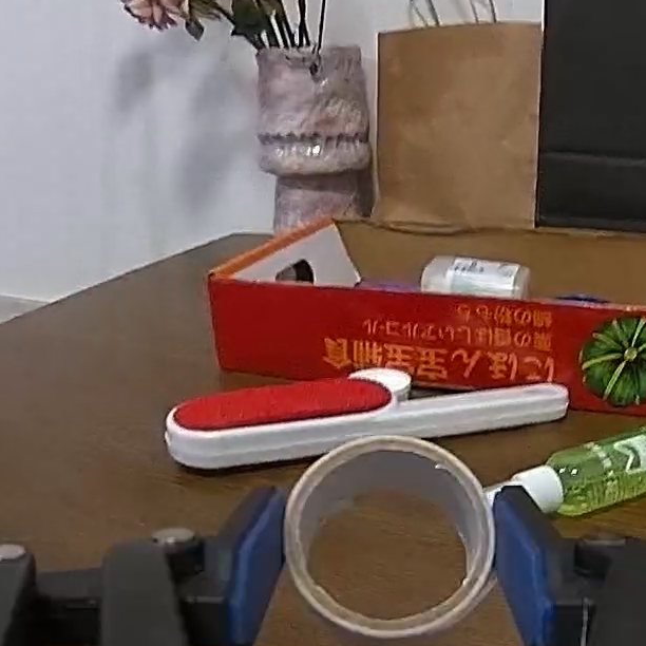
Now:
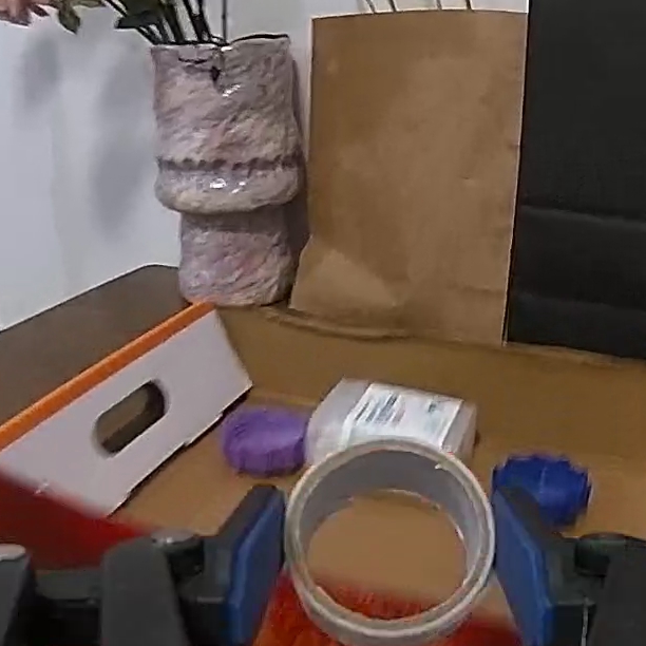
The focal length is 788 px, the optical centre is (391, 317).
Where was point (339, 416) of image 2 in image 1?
[441, 271]
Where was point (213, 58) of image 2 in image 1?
[312, 57]
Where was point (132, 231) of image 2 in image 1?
[214, 209]
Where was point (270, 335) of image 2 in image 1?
[375, 237]
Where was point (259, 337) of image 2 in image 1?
[366, 239]
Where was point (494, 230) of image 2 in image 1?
[523, 175]
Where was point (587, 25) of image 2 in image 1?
[584, 27]
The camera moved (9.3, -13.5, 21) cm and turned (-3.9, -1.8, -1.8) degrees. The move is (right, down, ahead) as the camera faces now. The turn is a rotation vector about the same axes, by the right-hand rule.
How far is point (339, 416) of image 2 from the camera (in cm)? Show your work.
Same point in image 1: (441, 271)
Lens distortion: small
Corrected for the turn = (441, 271) rotated by (3.9, 1.8, 1.8) degrees = (469, 219)
Parallax in y = 219 - 416 = -197 px
Pixels from centre = 219 - 317 = -98 px
Depth = (focal length × move down - pixels from centre × move ahead) / parallax = (788 × (-13.5) - (-98) × 21) / (-197) = (-10638 - (-2058)) / (-197) = -8580 / (-197) = 43.6 cm
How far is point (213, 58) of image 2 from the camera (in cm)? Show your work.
Same point in image 1: (312, 57)
Lens distortion: too large to triangulate
Depth ≈ 60.8 cm
